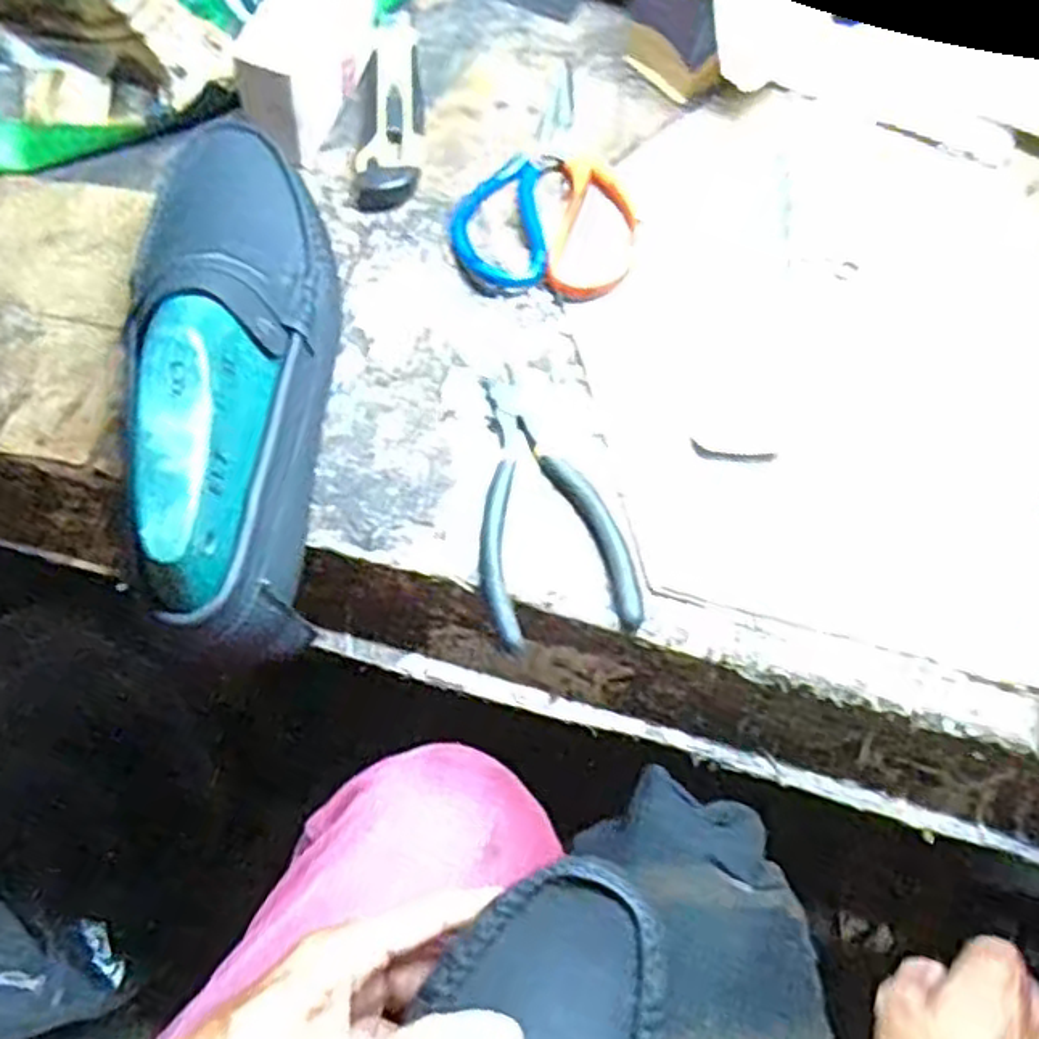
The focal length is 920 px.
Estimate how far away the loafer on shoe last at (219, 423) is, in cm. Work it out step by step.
Edge pixels: (246, 125), (195, 653)
Real size across the line of sight ≈ 24.6 cm
Apparent size = √((246 − 195)² + (653 − 125)²) = 530 px
Depth = focal length × real size / apparent size = 920 × 24.6 / 530 = 42.7 cm
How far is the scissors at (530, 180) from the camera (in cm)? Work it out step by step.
Edge pixels: (565, 60), (565, 300)
Real size across the line of sight ≈ 13.8 cm
Apparent size = 300 − 60 = 240 px
Depth = focal length × real size / apparent size = 920 × 13.8 / 240 = 52.9 cm
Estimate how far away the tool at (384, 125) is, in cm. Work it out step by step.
Edge pixels: (403, 14), (387, 211)
Real size across the line of sight ≈ 11.9 cm
Apparent size = √((403 − 387)² + (211 − 14)²) = 198 px
Depth = focal length × real size / apparent size = 920 × 11.9 / 198 = 55.3 cm
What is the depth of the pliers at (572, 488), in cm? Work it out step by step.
Edge pixels: (483, 379), (523, 645)
Real size across the line of sight ≈ 13.0 cm
Apparent size = √((523 − 483)² + (645 − 379)²) = 269 px
Depth = focal length × real size / apparent size = 920 × 13.0 / 269 = 44.5 cm
